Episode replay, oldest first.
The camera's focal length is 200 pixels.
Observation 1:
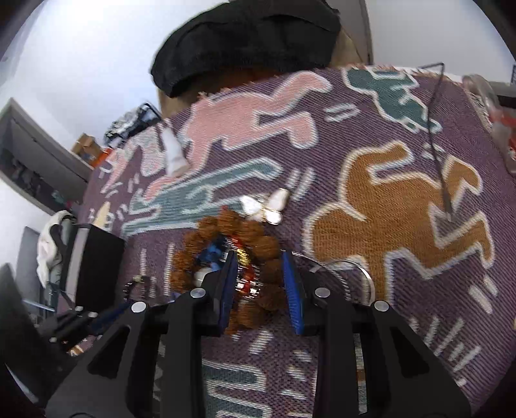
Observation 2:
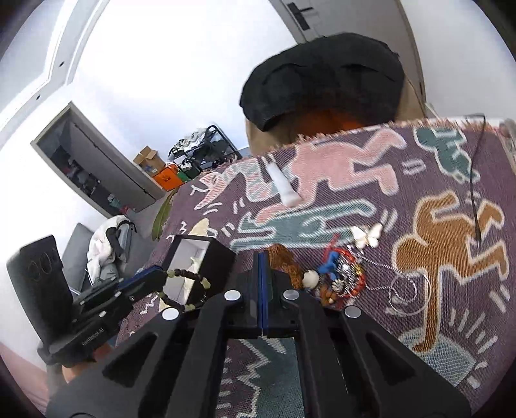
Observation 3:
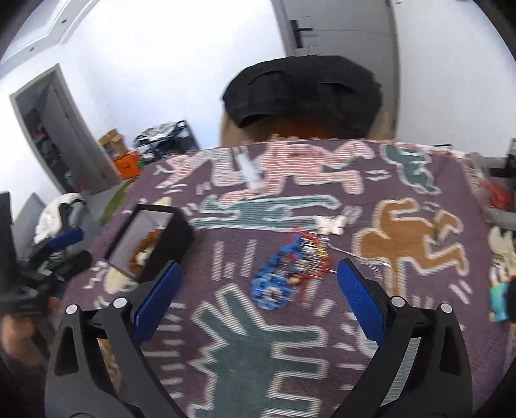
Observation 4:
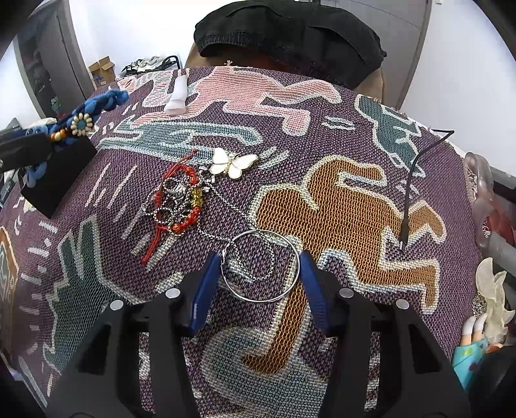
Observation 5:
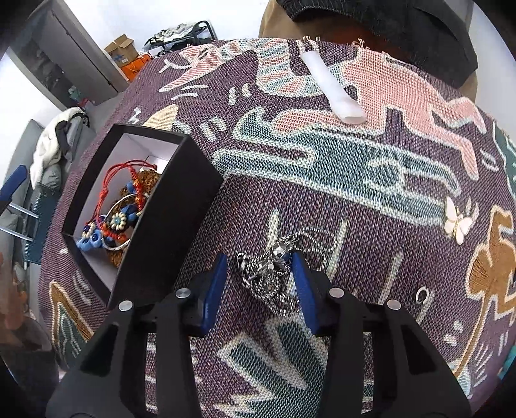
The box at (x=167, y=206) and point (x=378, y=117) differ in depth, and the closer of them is the box at (x=167, y=206).
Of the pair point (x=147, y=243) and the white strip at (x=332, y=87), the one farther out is the white strip at (x=332, y=87).
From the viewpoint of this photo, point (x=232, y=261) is 5.3 inches away.
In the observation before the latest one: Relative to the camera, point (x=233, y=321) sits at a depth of 4.2 inches.
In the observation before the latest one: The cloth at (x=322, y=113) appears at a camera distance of 8.6 inches.
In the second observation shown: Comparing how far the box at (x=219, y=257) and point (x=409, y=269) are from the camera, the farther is the box at (x=219, y=257).
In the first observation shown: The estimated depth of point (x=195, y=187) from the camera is 8.5 inches.
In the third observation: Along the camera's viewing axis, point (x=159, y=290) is 3.2 inches out.
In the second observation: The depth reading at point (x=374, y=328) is 2.2 inches.
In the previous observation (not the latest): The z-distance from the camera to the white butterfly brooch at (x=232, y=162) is 6.5 inches.
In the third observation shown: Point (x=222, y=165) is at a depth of 16.2 inches.
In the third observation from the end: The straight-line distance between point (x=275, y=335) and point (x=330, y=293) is 3.0 inches.
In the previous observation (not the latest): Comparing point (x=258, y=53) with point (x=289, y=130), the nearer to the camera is point (x=289, y=130).
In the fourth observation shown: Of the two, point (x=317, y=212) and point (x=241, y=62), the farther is point (x=241, y=62).
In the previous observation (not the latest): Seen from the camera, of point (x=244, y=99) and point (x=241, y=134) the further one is point (x=244, y=99).
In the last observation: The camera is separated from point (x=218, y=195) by 6.1 inches.
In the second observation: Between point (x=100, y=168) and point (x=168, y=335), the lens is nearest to point (x=168, y=335).
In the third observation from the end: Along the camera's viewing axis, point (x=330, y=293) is 7.6 inches out.
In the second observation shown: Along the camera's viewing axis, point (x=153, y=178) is 100.0 inches out.
